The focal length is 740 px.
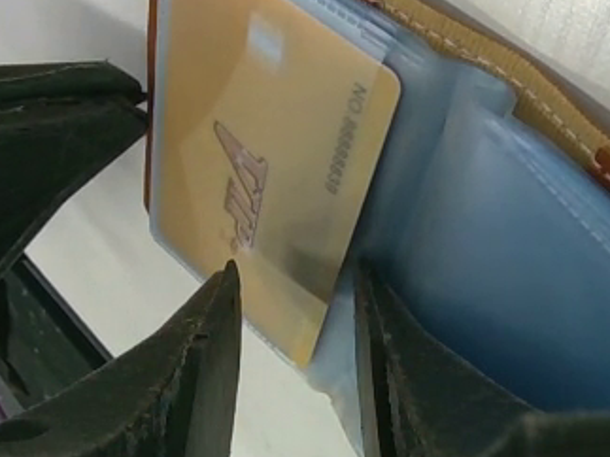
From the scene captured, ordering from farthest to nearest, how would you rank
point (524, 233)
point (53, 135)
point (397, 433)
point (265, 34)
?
point (53, 135), point (265, 34), point (524, 233), point (397, 433)

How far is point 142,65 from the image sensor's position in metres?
0.188

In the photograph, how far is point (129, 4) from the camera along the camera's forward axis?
0.595ft

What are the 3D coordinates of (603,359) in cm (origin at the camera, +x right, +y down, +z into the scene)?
(4.1, 1.8, 10.1)

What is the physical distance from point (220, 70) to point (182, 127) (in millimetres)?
24

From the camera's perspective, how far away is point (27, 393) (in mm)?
426

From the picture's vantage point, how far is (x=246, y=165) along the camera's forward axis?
150 millimetres

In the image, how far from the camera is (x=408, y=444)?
0.072 meters

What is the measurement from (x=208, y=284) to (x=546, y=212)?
0.064m

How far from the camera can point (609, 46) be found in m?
0.095

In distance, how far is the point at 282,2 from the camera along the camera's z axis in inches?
4.77

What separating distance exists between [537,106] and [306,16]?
0.131 ft

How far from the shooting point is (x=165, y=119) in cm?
16.5

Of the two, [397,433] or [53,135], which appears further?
[53,135]

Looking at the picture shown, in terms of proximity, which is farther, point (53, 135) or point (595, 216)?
point (53, 135)

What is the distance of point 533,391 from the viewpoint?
11.4cm

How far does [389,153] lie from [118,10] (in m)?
0.099

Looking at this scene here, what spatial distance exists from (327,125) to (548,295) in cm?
4.7

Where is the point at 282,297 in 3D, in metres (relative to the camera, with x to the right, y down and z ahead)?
(-0.005, 0.015, 0.163)

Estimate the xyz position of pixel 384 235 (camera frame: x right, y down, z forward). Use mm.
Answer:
(14, 1, 133)

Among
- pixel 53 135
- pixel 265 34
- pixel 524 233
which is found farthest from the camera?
pixel 53 135

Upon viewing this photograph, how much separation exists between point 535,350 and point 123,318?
0.188 metres

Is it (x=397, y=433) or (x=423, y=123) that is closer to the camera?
(x=397, y=433)
